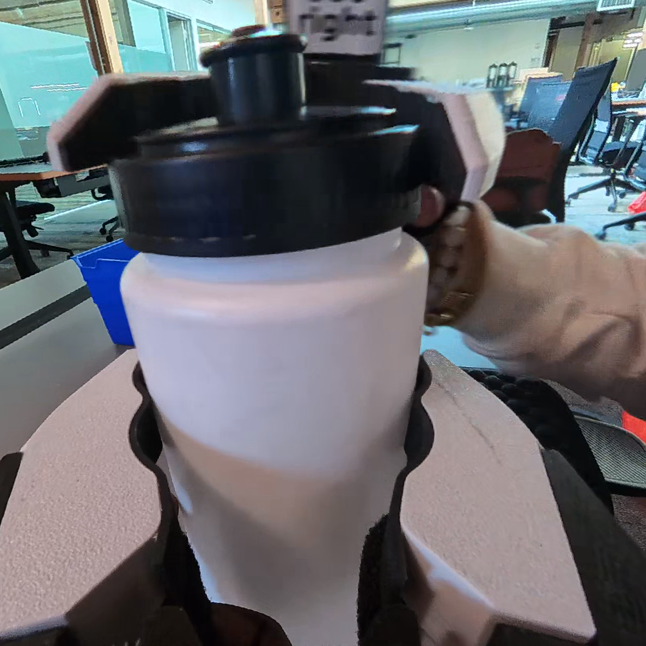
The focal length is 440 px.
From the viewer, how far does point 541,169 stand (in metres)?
2.00

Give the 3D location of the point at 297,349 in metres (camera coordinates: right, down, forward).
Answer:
(-0.005, 0.006, 0.080)

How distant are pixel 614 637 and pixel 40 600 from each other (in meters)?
0.08

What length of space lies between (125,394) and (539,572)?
0.09 m

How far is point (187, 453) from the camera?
0.309 feet

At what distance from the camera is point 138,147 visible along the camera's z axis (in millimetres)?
78

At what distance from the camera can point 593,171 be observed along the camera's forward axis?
5.21 metres

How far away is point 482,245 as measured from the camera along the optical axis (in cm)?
27.3

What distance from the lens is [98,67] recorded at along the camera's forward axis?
13.881 feet

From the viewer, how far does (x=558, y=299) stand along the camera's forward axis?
0.960 ft

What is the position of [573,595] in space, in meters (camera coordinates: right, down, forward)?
(0.035, 0.039, 0.060)

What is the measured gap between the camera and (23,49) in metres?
4.81

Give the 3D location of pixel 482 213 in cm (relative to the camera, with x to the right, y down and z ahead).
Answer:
(9.0, -5.9, 27.5)

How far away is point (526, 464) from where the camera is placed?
0.09 metres
